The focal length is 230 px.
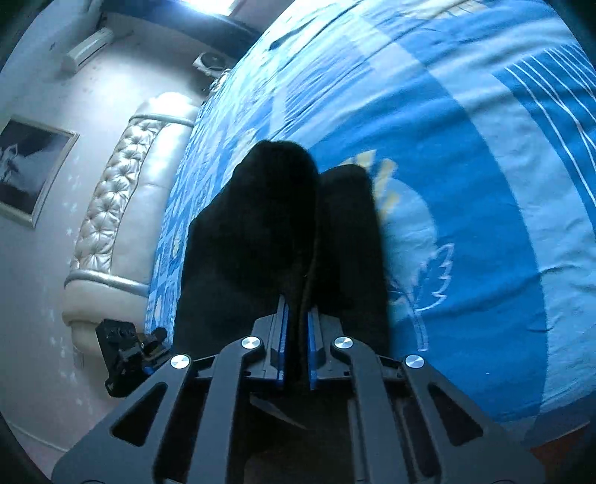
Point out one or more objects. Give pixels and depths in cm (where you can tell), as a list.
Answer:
- padded white headboard [123, 208]: 110.3 cm
- pants [261, 223]
- sheet [484, 186]: 8.7 cm

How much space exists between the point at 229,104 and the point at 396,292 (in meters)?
0.887

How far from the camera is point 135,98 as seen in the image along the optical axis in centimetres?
146.5

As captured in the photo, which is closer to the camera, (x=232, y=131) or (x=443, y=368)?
(x=443, y=368)

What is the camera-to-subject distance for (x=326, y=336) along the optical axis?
0.300 ft

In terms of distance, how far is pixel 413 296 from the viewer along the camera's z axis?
0.355 ft

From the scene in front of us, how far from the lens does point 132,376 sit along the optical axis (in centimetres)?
23.8

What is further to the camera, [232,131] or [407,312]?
[232,131]

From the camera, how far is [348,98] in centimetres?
19.9

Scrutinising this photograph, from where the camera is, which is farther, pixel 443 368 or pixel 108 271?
pixel 108 271

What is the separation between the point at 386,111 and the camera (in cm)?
15.1

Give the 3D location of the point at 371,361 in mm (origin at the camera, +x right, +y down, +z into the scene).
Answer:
(25, 41, 70)

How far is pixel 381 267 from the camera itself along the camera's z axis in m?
0.122

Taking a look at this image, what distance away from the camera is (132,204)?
113.4cm

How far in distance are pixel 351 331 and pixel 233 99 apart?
86.6 centimetres

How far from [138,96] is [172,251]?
78.34 inches

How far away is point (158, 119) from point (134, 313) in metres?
1.422

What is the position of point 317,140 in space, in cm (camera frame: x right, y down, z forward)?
(1.7, -10.6, 21.8)
